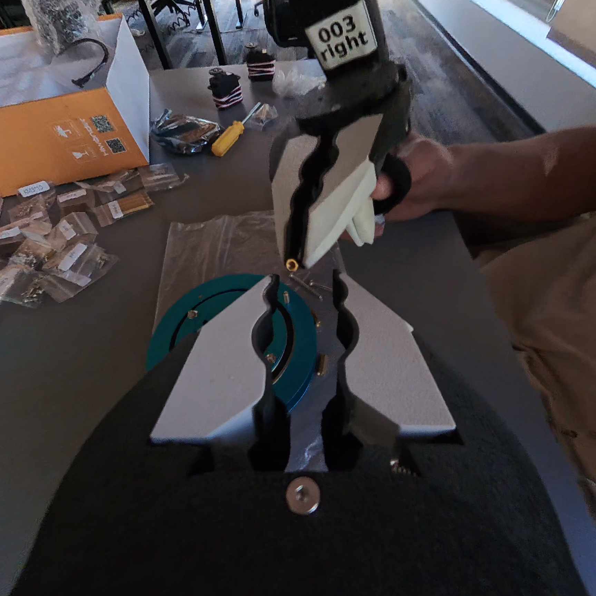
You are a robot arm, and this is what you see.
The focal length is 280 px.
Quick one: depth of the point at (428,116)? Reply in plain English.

The point at (428,116) has a depth from the camera of 74.4 in.

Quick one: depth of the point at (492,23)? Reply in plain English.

The point at (492,23) has a depth from the camera of 79.2 in.

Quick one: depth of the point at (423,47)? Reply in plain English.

The point at (423,47) has a depth from the camera of 101.2 in.

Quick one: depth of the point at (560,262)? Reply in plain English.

The point at (560,262) has a depth from the camera of 10.6 in.

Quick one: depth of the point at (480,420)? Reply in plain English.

The point at (480,420) has a depth from the camera of 2.5 in.

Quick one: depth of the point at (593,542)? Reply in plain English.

The point at (593,542) has a depth from the camera of 5.6 in.

